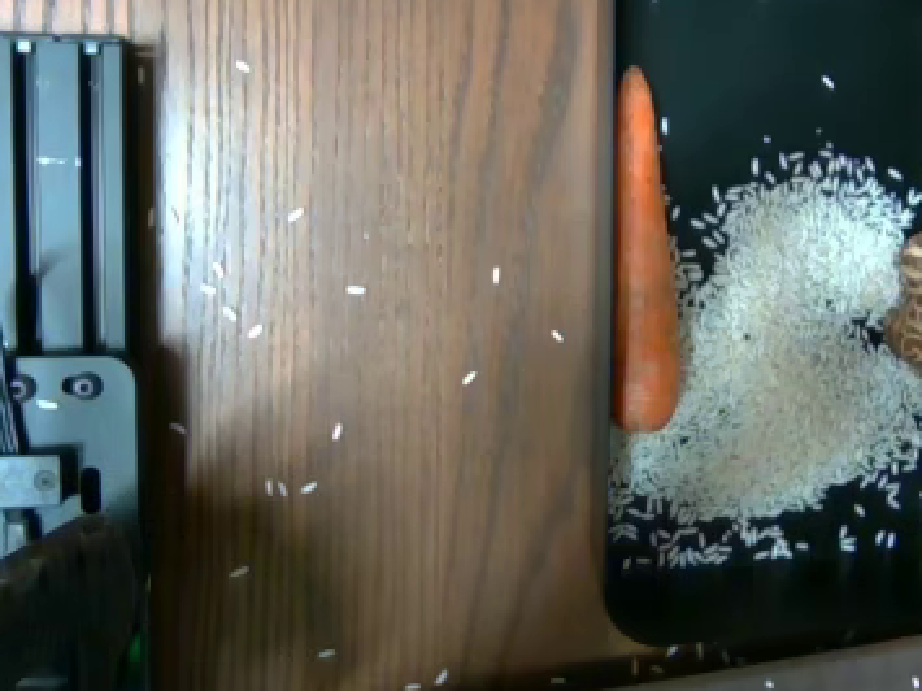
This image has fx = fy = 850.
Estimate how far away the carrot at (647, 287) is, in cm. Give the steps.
Physical size ≈ 12.5 cm
Opposite edges: (646, 430), (649, 92)
Apparent size = √((649 - 646)² + (430 - 92)²) = 338 px
Distance = focal length × physical size / apparent size = 850 × 12.5 / 338 = 31.4 cm
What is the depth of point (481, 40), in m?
0.32
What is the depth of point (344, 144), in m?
0.31
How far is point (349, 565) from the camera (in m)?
0.32
